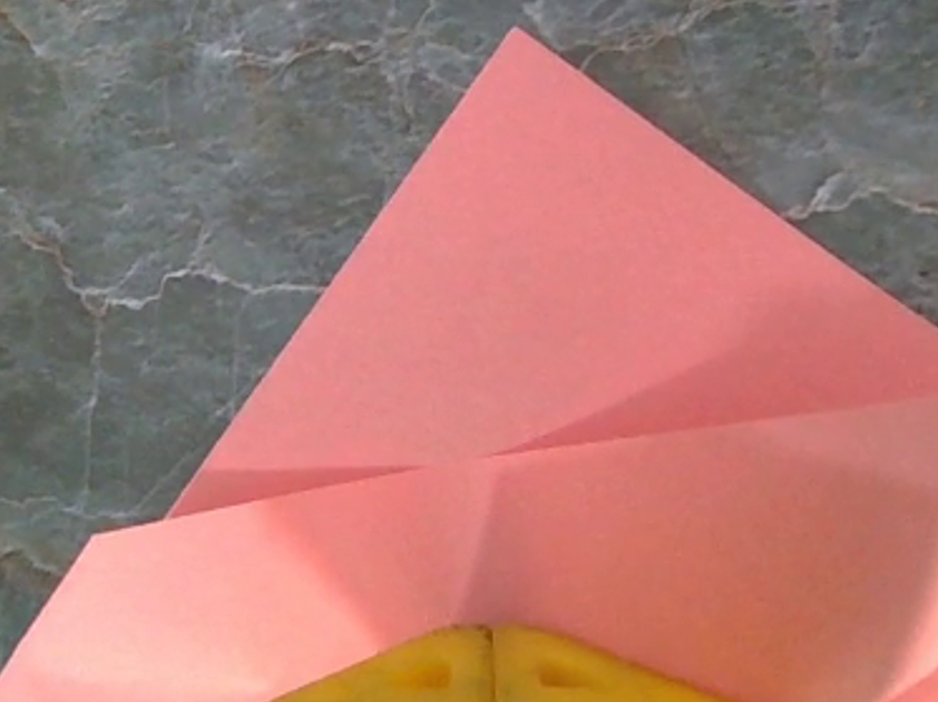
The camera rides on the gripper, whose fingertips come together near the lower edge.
Question: How far is the paper at column 707, row 459 from where the fingertips are?
Answer: 29 millimeters

